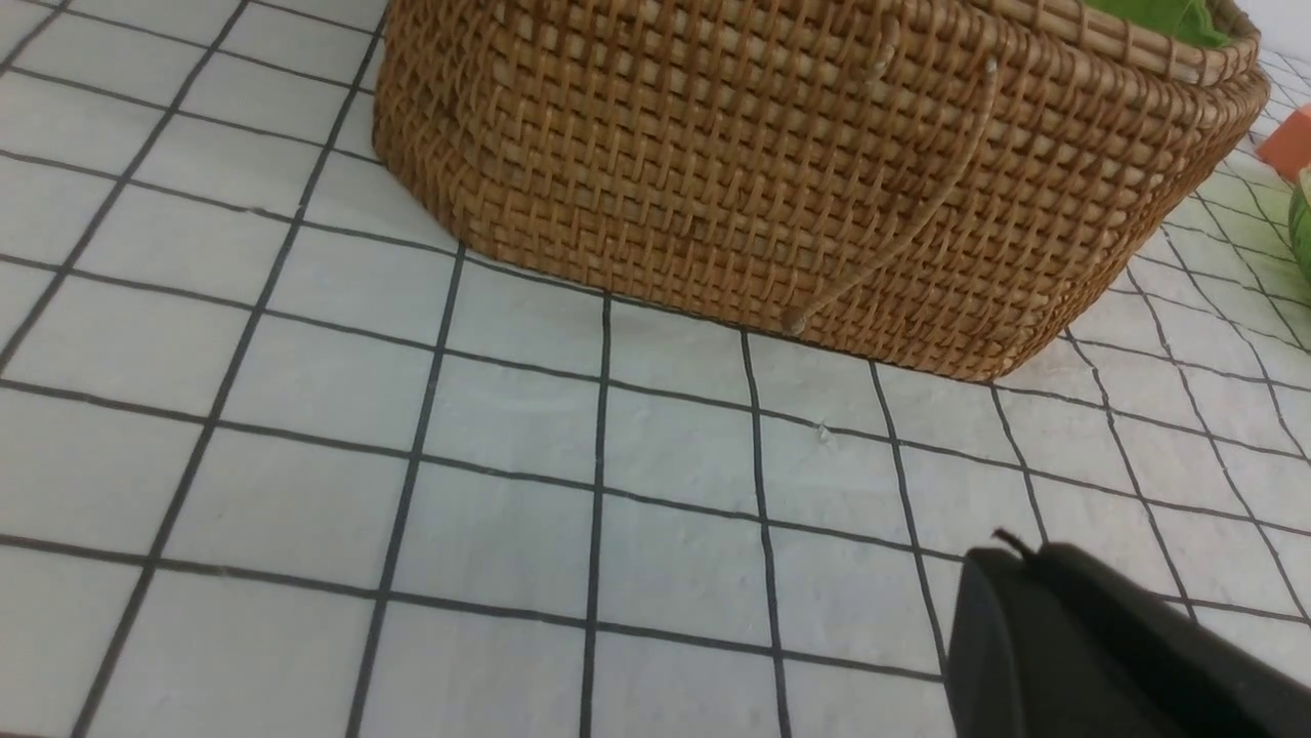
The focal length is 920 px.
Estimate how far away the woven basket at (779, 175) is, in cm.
28.4
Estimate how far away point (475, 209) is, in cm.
28.0
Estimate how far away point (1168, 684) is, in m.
0.088
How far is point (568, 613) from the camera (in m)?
0.223
